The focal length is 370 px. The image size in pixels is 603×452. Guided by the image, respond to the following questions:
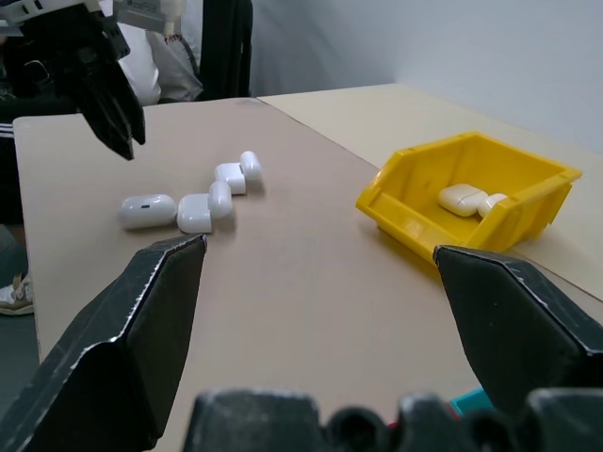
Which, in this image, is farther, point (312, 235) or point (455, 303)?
point (312, 235)

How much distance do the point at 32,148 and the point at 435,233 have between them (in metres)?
0.496

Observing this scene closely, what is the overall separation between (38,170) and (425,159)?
0.432 metres

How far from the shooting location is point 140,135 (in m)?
0.348

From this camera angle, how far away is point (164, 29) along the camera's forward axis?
1.015 feet

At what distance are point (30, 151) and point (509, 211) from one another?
539 millimetres

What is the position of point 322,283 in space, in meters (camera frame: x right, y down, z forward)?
(0.021, 0.048, 0.300)

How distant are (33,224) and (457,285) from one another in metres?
0.379

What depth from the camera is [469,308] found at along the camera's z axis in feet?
0.278

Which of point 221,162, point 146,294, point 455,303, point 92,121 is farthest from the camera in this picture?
point 221,162

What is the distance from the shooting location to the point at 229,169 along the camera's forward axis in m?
0.409

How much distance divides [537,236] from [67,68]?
44.3cm

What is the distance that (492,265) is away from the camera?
0.250 ft

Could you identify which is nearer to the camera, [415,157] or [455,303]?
[455,303]

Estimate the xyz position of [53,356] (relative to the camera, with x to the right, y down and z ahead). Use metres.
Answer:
(-0.037, 0.020, 0.055)

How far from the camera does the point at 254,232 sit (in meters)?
0.353

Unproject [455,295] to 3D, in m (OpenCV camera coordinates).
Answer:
(0.039, 0.018, 0.092)

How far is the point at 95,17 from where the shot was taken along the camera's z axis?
0.265 m

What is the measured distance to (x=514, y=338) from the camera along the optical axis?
0.069 m

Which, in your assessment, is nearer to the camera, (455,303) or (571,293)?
(455,303)

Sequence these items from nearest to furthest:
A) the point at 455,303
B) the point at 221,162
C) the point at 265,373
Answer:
the point at 455,303 → the point at 265,373 → the point at 221,162

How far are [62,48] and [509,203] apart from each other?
0.354 metres

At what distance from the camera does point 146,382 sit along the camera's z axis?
0.203 ft
